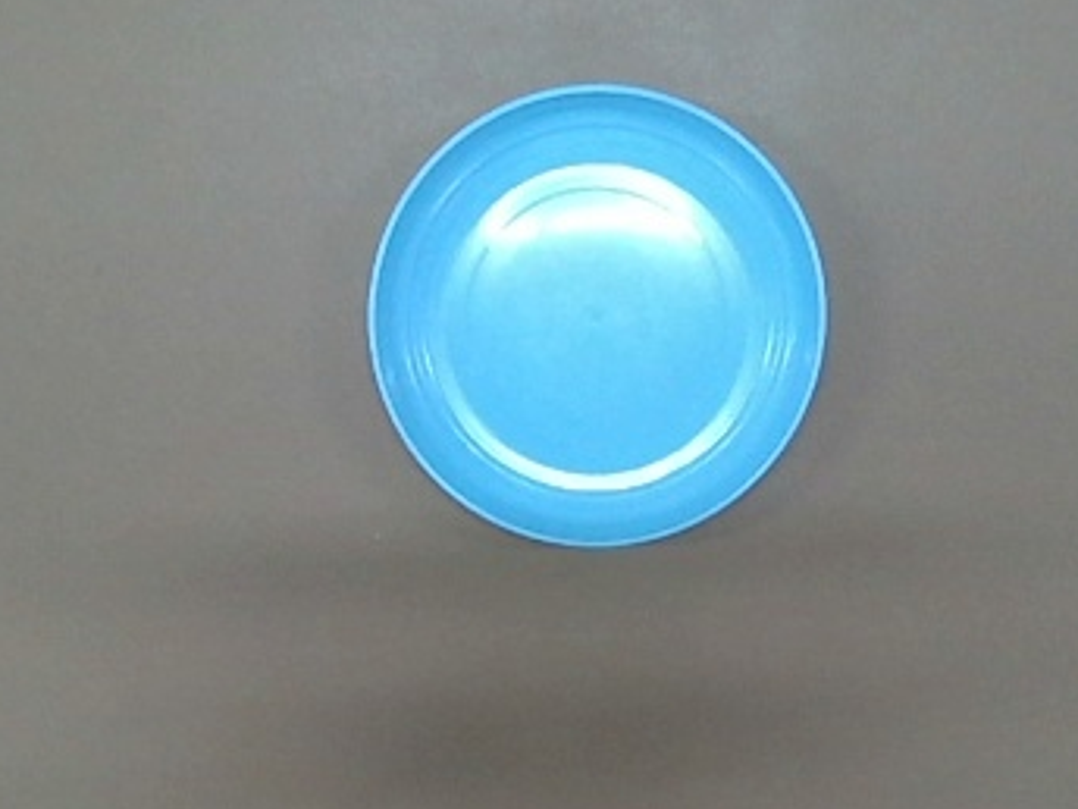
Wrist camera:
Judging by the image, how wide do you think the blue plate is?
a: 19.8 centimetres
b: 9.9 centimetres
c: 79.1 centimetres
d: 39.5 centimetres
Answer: a: 19.8 centimetres
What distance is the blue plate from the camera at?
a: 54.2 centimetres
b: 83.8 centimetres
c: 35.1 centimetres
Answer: a: 54.2 centimetres
